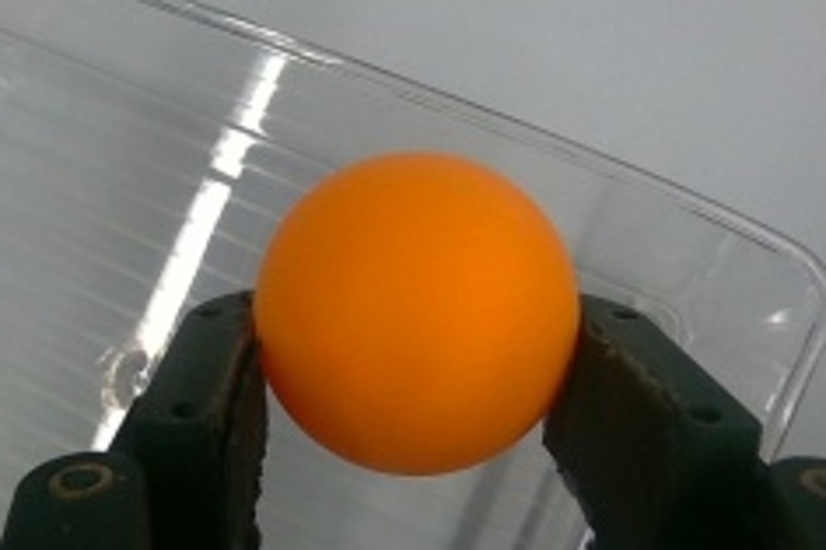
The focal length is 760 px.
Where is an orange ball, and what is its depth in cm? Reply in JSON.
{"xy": [418, 292], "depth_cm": 7.7}
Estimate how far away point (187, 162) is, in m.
0.223
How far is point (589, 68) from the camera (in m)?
0.211
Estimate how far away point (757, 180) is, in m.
0.204
